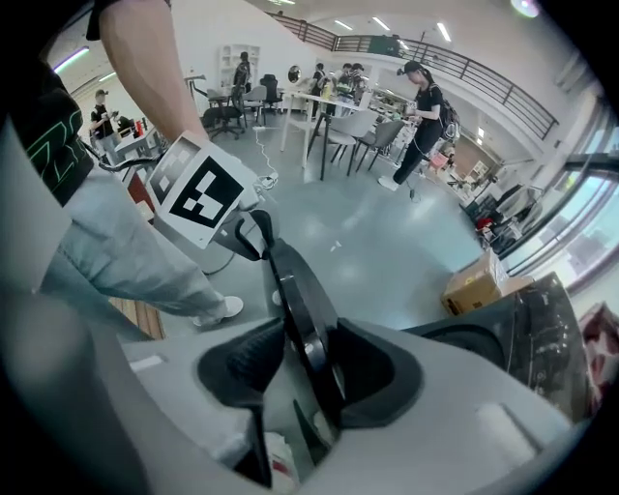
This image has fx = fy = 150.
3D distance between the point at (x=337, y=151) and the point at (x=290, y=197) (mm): 1080
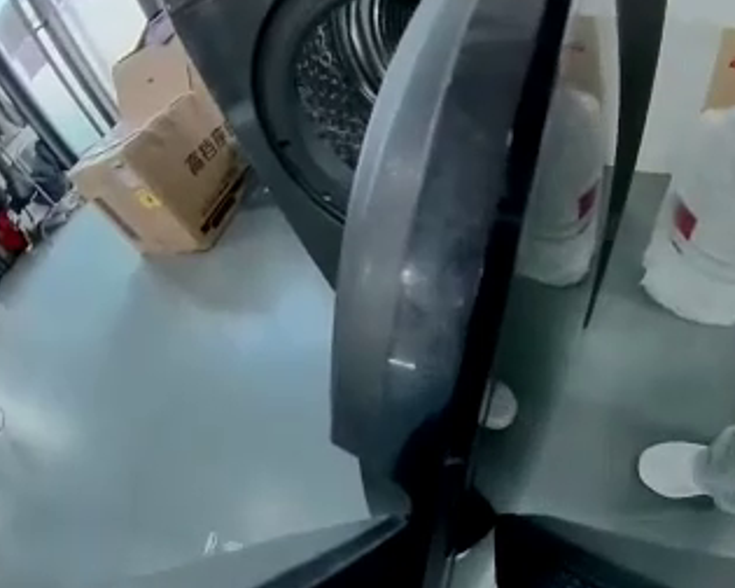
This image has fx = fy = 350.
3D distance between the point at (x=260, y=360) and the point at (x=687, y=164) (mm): 1078
